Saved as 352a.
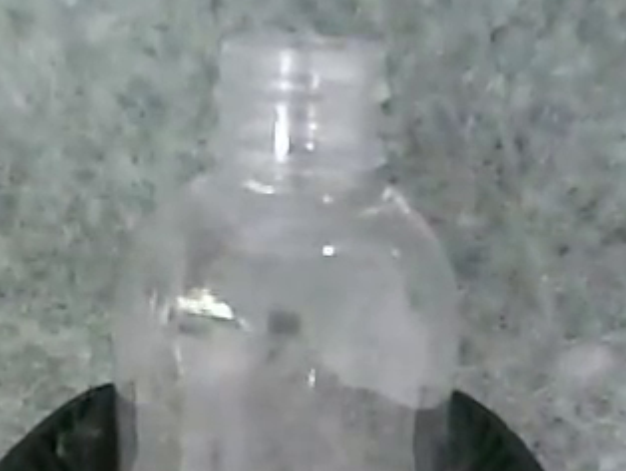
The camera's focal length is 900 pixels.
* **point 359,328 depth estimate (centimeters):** 12
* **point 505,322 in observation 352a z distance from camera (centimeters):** 13
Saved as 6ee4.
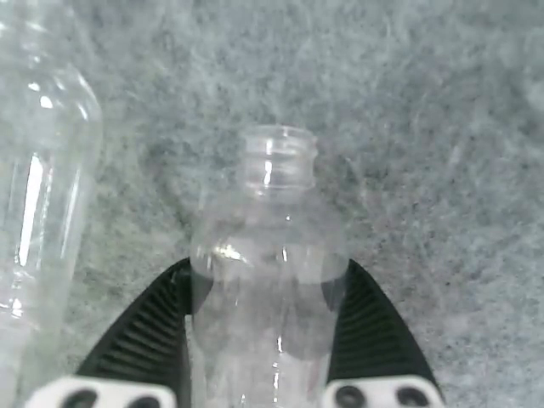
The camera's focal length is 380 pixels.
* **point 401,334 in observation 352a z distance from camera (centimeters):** 12
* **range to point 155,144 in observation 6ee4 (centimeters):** 11
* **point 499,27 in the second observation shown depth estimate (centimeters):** 10
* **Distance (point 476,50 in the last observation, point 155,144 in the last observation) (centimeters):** 9
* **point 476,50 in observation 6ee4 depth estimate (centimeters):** 10
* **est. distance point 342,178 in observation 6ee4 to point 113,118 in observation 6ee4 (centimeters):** 7
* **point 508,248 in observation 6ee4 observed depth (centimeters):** 13
